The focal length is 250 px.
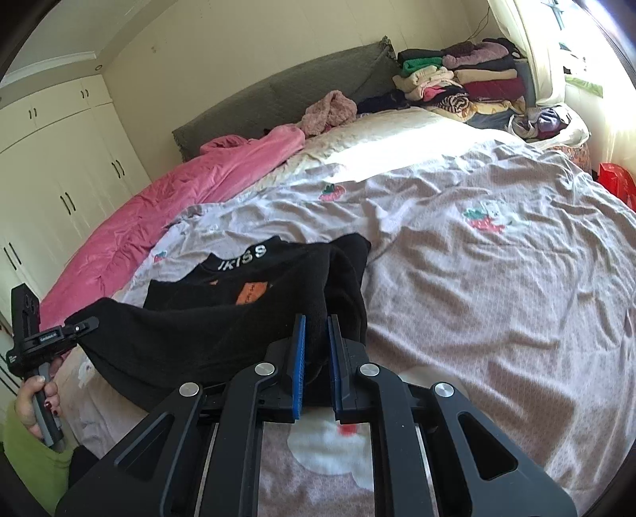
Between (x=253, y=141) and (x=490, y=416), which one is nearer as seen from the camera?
(x=490, y=416)

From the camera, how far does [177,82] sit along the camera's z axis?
1.68 meters

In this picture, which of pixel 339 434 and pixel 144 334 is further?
pixel 144 334

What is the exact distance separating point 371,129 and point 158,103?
235.9 centimetres

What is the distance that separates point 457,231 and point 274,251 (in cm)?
25.5

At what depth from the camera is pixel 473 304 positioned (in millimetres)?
173

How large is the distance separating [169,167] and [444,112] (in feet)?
8.83

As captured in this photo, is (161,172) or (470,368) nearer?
(470,368)

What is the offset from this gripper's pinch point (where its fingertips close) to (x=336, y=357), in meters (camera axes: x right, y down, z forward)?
(0.006, -0.001, -0.044)

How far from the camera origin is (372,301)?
0.24 meters

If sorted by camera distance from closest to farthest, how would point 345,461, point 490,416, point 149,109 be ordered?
point 490,416, point 345,461, point 149,109

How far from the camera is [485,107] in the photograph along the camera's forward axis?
102.3 centimetres

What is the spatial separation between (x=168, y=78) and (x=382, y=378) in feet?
9.69

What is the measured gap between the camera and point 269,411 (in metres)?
0.06

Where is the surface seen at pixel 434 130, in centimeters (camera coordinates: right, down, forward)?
(39.4, -43.8, 66.0)

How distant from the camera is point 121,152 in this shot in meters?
1.91

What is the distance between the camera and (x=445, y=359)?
15.5 cm

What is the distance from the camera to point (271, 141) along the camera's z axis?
1.06m

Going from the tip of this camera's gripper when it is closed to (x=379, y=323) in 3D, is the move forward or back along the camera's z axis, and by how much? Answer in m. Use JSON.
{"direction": "forward", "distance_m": 0.080}

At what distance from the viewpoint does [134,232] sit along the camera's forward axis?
796mm

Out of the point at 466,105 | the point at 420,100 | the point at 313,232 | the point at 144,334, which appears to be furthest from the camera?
the point at 420,100

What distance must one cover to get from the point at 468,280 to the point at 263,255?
0.28 m

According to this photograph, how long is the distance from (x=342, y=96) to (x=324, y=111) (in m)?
0.19

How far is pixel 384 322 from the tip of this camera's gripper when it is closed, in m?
0.10

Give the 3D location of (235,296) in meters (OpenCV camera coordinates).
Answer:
(-0.106, 0.045, 0.306)

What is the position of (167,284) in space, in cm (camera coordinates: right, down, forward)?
(-26.5, 4.2, 37.7)

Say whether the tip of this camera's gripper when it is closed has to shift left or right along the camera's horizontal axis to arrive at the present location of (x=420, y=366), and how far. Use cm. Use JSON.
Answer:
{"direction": "right", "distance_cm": 7.6}
